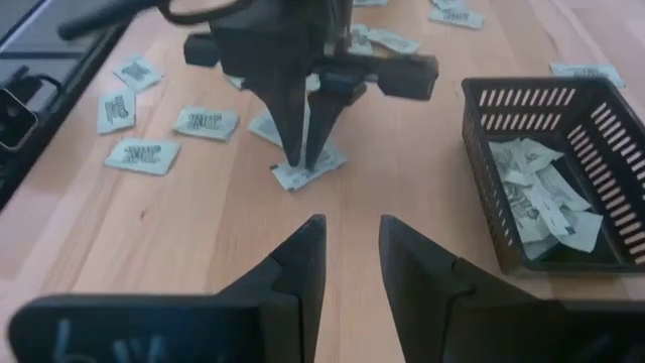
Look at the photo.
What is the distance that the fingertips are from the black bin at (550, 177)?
approximately 21.9 cm
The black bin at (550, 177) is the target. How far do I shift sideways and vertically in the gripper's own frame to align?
right by 16.7 cm and down by 2.8 cm
